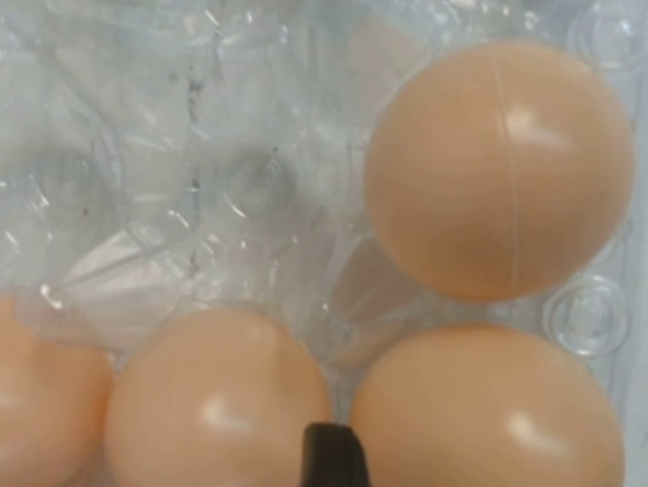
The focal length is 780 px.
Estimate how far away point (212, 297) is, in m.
0.165
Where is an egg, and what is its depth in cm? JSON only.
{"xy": [500, 167], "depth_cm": 11.4}
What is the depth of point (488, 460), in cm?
12.5
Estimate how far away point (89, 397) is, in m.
0.154
